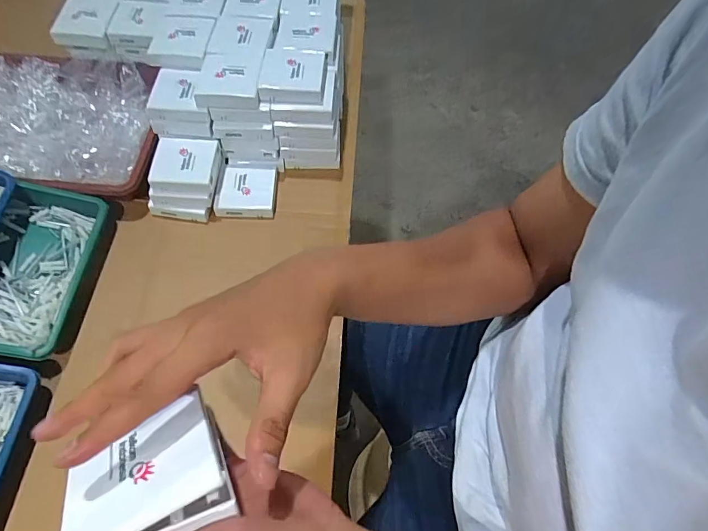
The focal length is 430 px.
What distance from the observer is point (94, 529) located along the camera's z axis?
19.5 cm

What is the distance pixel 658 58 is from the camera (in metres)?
0.283

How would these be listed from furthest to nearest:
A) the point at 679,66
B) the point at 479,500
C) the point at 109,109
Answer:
the point at 109,109, the point at 479,500, the point at 679,66

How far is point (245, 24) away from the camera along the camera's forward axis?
645 millimetres

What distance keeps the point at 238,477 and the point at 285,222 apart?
41.9 cm

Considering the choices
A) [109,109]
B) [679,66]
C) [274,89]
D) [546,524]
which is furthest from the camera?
[109,109]

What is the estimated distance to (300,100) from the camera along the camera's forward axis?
0.605 m

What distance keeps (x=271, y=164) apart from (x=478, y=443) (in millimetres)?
482

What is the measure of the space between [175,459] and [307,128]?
504 mm

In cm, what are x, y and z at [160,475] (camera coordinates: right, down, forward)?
(-10.4, 11.2, 21.4)

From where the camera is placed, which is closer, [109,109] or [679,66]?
[679,66]

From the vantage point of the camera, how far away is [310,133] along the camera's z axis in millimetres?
633

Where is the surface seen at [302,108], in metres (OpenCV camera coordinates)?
(-0.076, -0.215, 0.606)

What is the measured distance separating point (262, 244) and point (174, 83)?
0.258 m

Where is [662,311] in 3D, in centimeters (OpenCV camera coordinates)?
(16.3, 2.6, 25.1)

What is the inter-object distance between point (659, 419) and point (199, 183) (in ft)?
1.789

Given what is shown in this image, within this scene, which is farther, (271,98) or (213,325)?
(271,98)

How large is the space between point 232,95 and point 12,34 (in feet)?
2.276

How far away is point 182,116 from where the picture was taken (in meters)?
0.596

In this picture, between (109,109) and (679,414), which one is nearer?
(679,414)

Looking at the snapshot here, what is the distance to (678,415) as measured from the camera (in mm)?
236

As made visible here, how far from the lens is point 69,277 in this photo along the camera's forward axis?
0.544 m

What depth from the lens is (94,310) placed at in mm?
535
